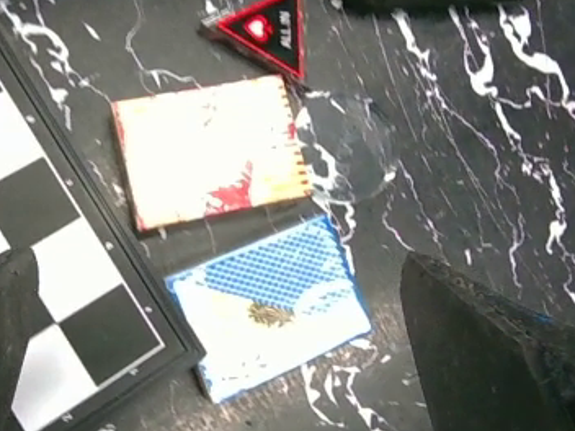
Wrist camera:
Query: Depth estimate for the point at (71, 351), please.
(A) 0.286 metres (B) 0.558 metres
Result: (A) 0.286 metres
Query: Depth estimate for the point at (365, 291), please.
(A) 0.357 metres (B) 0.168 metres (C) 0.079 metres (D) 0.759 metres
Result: (A) 0.357 metres
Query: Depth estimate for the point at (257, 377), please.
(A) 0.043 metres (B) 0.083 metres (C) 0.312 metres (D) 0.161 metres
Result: (C) 0.312 metres
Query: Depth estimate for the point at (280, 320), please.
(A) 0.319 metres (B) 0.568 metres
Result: (A) 0.319 metres
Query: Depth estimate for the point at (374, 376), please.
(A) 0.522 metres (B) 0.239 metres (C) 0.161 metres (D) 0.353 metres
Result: (D) 0.353 metres
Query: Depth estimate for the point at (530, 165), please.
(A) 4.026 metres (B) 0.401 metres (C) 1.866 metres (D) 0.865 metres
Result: (B) 0.401 metres
